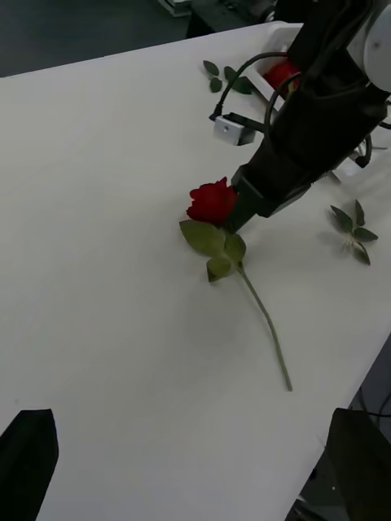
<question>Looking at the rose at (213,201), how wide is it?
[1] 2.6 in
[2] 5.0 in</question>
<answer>[1]</answer>
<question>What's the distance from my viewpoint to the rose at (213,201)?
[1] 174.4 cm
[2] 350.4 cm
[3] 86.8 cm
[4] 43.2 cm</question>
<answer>[4]</answer>
